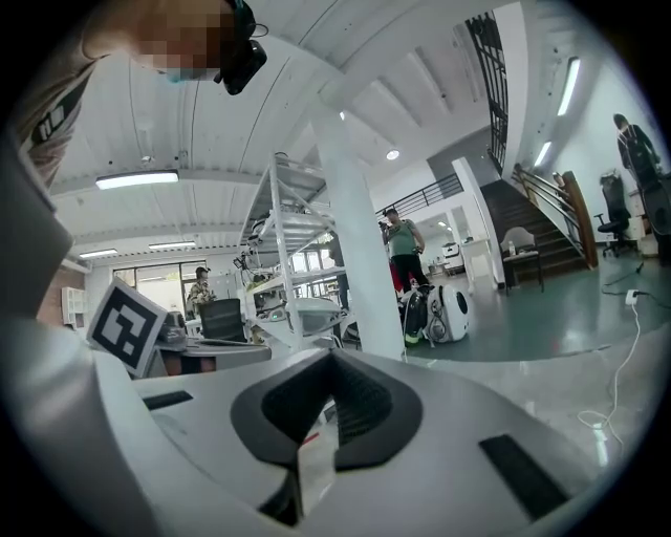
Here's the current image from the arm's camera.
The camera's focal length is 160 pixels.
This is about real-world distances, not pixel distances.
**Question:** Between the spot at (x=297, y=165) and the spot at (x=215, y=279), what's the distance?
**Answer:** Around 4.37m

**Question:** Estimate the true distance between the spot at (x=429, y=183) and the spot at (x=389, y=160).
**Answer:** Around 1.84m

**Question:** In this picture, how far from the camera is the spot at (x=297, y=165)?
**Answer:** Around 1.08m

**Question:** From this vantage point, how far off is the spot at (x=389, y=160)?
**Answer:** Around 5.34m

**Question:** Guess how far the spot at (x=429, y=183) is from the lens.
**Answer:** Around 4.62m

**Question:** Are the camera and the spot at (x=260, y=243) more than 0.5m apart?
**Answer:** Yep

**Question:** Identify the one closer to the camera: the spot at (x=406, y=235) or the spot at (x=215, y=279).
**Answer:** The spot at (x=406, y=235)

